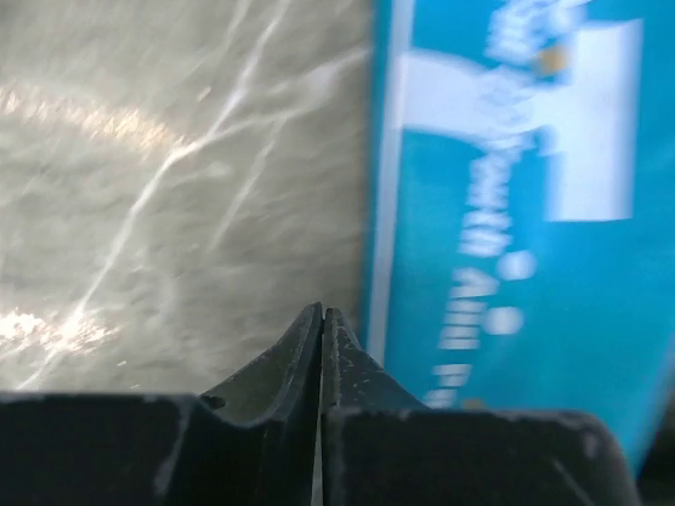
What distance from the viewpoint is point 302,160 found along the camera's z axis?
19.2 cm

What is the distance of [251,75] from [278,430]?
0.506ft

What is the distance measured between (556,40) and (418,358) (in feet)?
0.462

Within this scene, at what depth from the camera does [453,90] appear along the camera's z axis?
0.186 m

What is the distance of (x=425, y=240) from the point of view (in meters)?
0.186

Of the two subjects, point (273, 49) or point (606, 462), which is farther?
point (273, 49)

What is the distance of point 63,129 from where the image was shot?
165 millimetres

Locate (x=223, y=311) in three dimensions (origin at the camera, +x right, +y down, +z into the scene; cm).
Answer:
(-4.4, 2.3, 18.6)

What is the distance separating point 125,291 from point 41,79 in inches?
3.07

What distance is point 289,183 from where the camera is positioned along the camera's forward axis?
191mm

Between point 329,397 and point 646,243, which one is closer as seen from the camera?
point 329,397

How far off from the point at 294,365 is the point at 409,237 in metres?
0.101

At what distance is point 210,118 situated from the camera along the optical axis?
180 millimetres

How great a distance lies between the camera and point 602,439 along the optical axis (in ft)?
0.109

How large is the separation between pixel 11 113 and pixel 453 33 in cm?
16.3

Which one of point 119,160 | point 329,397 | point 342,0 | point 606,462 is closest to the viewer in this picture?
point 606,462

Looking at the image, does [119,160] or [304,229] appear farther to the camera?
[304,229]

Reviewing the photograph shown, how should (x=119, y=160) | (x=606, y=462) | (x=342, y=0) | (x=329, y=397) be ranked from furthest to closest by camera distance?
(x=342, y=0) > (x=119, y=160) > (x=329, y=397) > (x=606, y=462)

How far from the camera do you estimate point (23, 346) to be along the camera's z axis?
16.6cm

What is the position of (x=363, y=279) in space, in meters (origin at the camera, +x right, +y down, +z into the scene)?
(0.011, 0.011, 0.203)

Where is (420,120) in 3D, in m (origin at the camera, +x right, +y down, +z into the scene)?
(0.032, -0.051, 0.184)

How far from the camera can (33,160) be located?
0.536 feet

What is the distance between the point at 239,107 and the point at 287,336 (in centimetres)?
10.5
